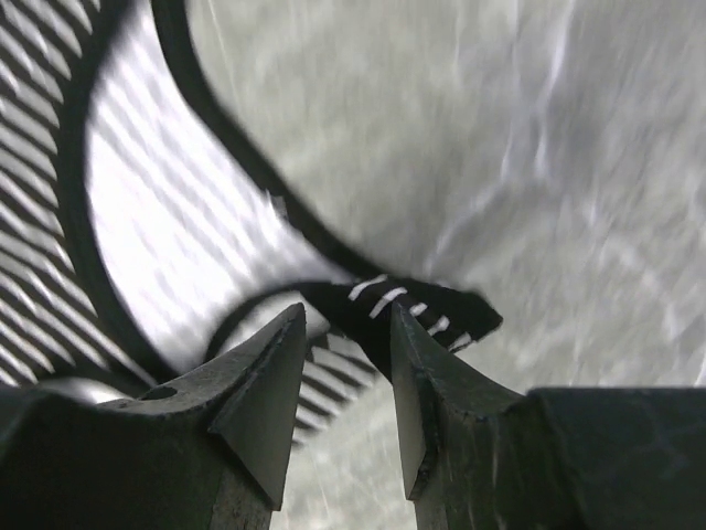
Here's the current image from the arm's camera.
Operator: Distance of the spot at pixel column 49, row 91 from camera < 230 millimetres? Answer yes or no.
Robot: Yes.
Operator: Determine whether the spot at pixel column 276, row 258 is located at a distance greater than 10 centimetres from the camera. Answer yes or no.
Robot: Yes.
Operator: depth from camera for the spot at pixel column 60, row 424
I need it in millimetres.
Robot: Approx. 36 millimetres.
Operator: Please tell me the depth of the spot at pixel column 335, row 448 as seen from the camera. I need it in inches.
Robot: Approx. 8.5 inches.
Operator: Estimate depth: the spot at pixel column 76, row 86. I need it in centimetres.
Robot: Approx. 17.0 centimetres.
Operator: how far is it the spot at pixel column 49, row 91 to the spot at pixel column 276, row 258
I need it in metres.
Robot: Approx. 0.111 metres.
